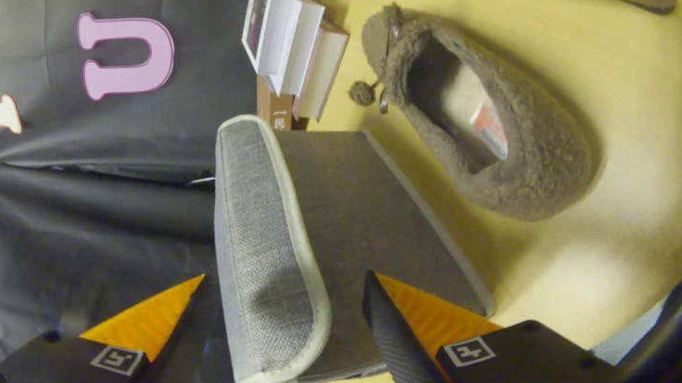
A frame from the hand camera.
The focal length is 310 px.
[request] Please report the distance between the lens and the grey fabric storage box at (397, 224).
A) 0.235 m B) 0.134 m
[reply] A
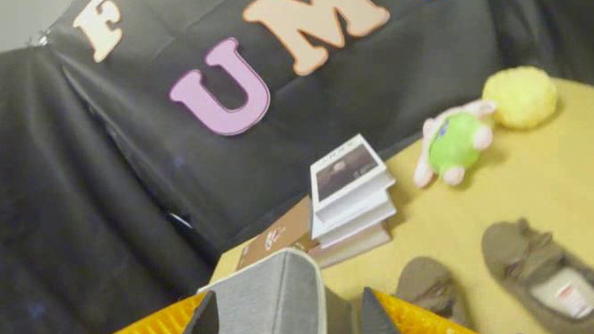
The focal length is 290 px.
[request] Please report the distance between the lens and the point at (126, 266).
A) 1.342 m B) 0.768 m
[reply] B
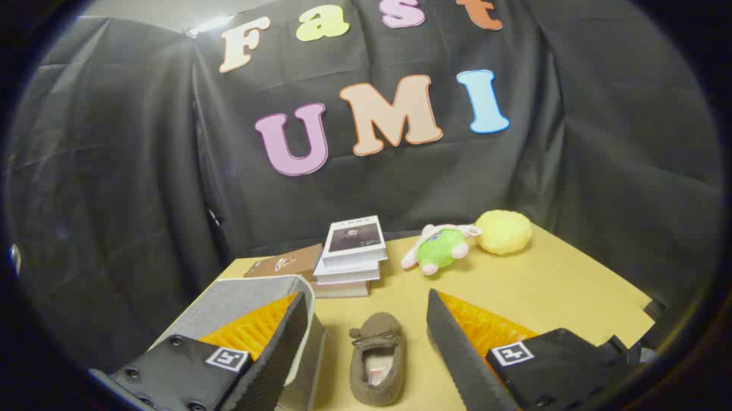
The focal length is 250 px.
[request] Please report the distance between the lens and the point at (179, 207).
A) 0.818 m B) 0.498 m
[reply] A
